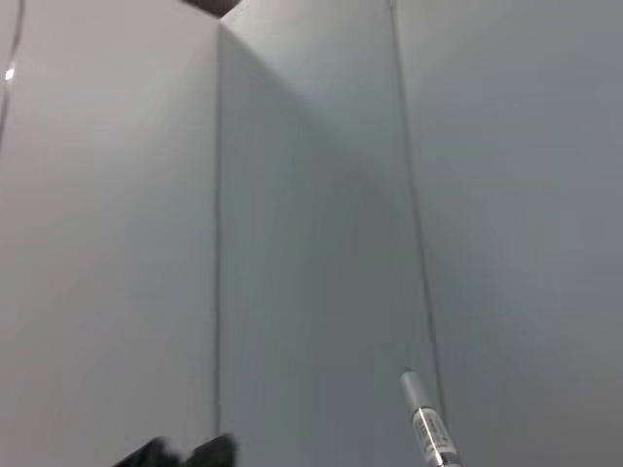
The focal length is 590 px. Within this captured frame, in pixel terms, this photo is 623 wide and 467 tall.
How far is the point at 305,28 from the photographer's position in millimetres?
964

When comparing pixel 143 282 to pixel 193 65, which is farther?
pixel 193 65

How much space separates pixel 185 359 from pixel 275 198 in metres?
0.284

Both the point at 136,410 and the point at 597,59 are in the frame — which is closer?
the point at 597,59

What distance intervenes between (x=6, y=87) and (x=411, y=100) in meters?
0.579

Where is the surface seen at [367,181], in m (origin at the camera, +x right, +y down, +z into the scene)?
(0.066, -0.072, 0.790)

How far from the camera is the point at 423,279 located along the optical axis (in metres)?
0.693

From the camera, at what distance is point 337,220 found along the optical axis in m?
0.817

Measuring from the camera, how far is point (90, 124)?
0.927m

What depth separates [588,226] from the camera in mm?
564

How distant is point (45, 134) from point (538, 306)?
2.361 ft

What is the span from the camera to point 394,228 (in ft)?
2.423

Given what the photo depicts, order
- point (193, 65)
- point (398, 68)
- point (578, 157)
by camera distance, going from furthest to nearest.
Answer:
1. point (193, 65)
2. point (398, 68)
3. point (578, 157)

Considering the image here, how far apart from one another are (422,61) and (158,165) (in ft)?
1.544

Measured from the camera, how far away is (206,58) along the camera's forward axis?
111.8 cm

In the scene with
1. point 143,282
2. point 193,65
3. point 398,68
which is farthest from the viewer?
point 193,65

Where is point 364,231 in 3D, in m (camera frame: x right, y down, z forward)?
(0.061, -0.005, 0.775)

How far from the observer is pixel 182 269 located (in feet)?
3.124

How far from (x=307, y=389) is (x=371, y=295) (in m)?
0.159

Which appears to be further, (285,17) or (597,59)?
(285,17)

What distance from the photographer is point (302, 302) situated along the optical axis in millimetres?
832

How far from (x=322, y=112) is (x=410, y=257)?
0.962 feet

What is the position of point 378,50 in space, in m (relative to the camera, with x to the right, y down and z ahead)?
(0.083, -0.257, 0.821)
